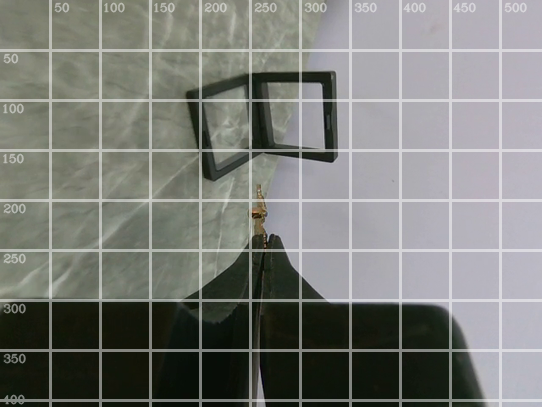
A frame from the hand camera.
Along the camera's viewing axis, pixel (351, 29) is 15.0 in out.
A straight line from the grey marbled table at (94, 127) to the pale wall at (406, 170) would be 10.5 in long.
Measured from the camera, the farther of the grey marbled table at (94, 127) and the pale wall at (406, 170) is the pale wall.
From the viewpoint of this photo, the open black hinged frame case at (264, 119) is 11.2 in away.
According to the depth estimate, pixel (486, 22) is 12.2 in from the camera.
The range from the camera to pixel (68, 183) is 7.2 in.
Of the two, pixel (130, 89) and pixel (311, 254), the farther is pixel (311, 254).
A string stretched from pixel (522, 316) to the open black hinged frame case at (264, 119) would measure 10.3 in.
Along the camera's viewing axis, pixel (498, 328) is 10.4 in out.
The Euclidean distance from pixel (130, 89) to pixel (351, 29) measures 11.2 in.
